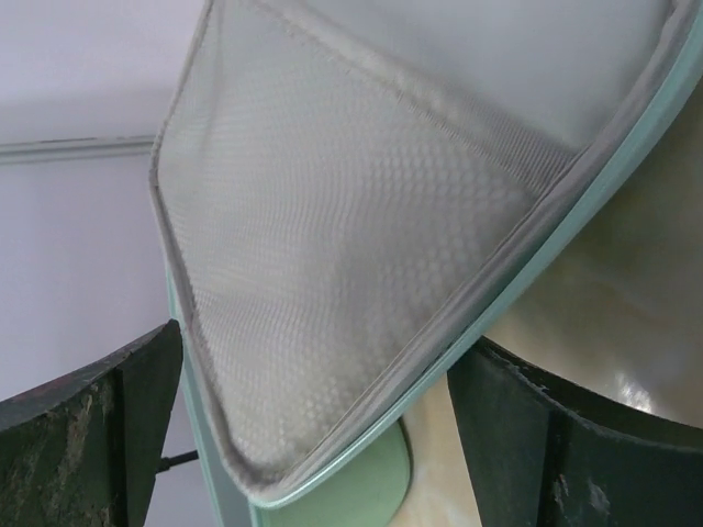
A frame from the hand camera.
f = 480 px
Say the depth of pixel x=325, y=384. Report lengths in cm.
Approximately 15.4 cm

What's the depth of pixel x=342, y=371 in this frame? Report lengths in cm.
Approximately 14.9 cm

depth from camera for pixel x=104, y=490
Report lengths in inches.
Approximately 3.6 in

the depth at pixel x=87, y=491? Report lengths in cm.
Approximately 8.4 cm

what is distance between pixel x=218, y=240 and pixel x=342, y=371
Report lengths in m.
Approximately 0.109 m

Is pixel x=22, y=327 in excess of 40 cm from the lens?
Yep

